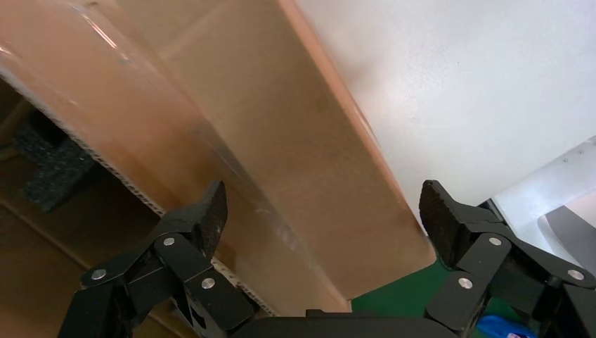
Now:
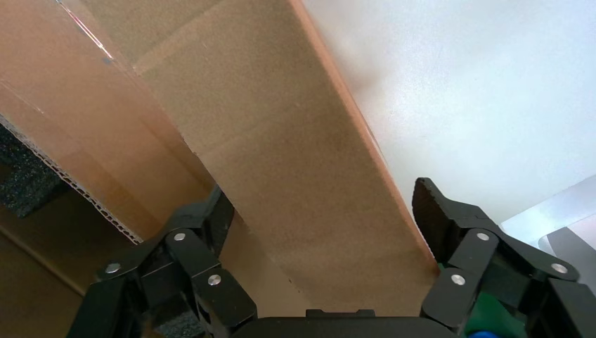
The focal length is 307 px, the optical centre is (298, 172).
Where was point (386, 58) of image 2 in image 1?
[375, 46]
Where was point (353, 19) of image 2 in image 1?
[343, 12]
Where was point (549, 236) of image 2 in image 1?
[547, 216]
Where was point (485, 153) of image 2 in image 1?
[473, 132]
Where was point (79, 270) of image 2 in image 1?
[100, 259]
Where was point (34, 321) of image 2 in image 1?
[64, 305]
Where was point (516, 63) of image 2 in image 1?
[496, 45]
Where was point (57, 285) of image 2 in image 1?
[81, 273]
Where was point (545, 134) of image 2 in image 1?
[528, 111]
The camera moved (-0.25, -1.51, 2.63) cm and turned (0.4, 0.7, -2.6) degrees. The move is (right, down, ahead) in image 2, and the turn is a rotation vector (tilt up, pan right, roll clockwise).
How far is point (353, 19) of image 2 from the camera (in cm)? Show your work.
Same point in image 1: (343, 12)
Lens distortion: small
With the camera's turn undone = (343, 12) rotated by (-0.4, -0.7, 2.6) degrees = (346, 17)
Shift in x = 346 - 353 = -7 px, too small to triangulate
Depth ~ 28.0 cm
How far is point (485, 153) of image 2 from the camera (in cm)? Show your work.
Same point in image 1: (473, 132)
Lens distortion: small
With the camera's turn undone = (473, 132) rotated by (-0.4, -0.7, 2.6) degrees = (469, 142)
Shift in x = 469 - 485 = -16 px
Pixels from centre = 469 - 298 = 171 px
Depth = (focal length * move right - pixels from centre * move ahead) / shift = (307 * (-0.25) - 171 * 2.63) / (-16) = (-76.75 - 449.73) / (-16) = -526.48 / (-16) = 32.9 cm
